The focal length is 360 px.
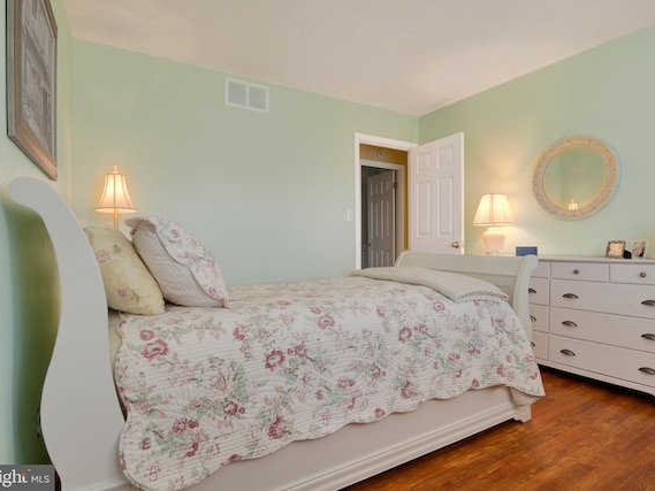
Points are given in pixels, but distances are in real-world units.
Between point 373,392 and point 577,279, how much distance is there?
6.27ft

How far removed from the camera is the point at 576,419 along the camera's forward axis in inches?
76.8

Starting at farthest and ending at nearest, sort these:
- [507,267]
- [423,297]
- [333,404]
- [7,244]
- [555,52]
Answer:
[555,52]
[507,267]
[423,297]
[333,404]
[7,244]

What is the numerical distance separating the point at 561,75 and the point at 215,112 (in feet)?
9.82

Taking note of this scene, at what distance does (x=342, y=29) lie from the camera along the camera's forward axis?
2605mm

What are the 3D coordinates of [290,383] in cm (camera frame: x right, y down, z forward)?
(-13, 48, 127)

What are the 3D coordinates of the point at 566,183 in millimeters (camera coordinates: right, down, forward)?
(2008, -521, 2933)

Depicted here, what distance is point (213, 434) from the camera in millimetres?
1139

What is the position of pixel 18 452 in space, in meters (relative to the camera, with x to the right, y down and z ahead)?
(-0.87, 0.59, 1.06)

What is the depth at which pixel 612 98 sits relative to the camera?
264 centimetres

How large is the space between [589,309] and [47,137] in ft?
10.8

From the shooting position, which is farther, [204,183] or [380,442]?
[204,183]

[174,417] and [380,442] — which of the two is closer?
[174,417]

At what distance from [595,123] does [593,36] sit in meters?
0.63

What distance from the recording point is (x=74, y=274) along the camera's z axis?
3.33 ft

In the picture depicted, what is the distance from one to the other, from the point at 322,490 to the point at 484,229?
3.02m

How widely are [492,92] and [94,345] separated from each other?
12.6ft

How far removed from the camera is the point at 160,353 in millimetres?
1092

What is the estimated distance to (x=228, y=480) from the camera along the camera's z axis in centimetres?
119

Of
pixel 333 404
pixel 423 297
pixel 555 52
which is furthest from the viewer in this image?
pixel 555 52

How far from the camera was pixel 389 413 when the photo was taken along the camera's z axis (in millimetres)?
1456

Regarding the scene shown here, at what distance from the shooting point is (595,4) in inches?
88.1

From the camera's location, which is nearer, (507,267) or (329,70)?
(507,267)
